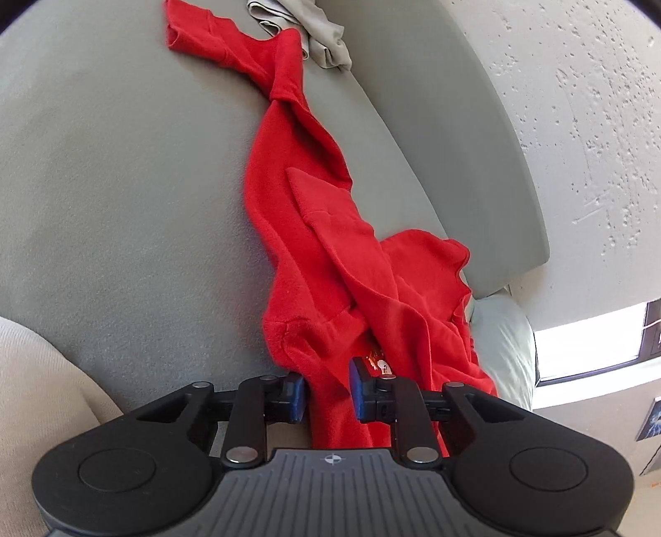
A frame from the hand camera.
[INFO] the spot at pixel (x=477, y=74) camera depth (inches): 19
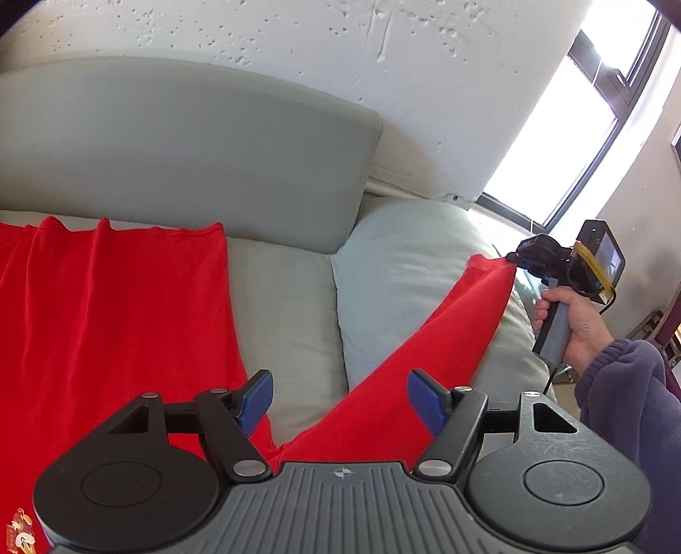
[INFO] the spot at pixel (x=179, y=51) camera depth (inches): 15
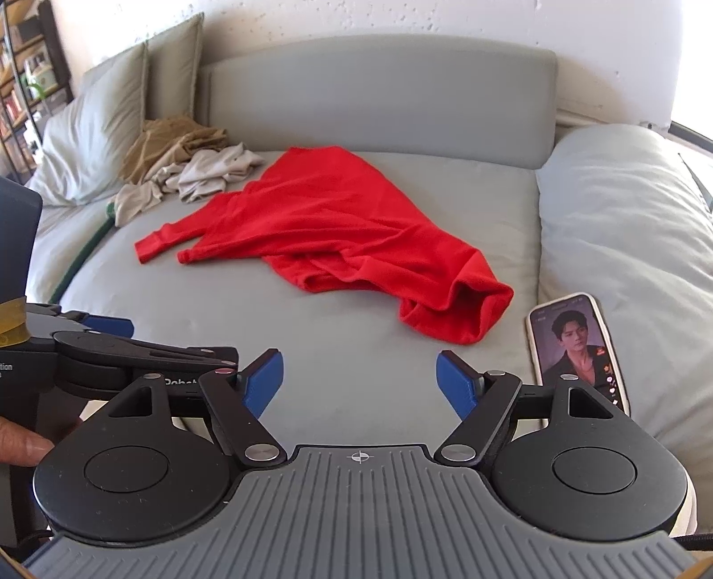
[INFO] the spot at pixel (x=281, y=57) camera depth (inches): 26
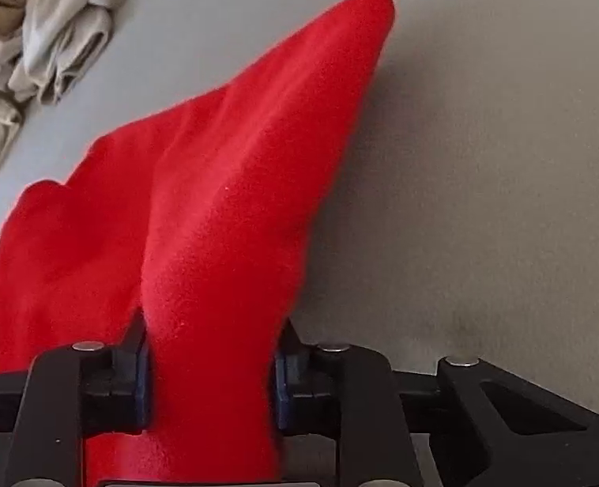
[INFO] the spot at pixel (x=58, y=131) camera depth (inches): 18
